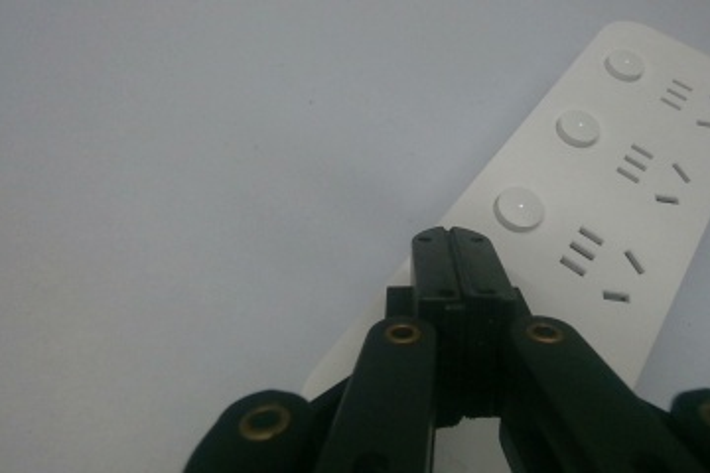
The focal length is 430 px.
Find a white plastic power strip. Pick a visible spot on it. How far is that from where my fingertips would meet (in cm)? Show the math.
Where the fingertips would meet: pixel (435, 261), depth: about 11.2 cm
White plastic power strip: pixel (588, 200), depth: about 12.9 cm
Forward = object depth - fingertip depth = 12.9 - 11.2 = 1.7 cm
Right of the fingertips: about 4.8 cm
Down from the fingertips: about -1.7 cm
Straight-line distance = sqrt(forward^2 + right^2 + down^2) = sqrt(1.7^2 + 4.8^2 + (-1.7)^2) = 5.4 cm
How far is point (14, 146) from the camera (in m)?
0.160
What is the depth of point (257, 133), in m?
0.172
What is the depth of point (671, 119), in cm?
14.7
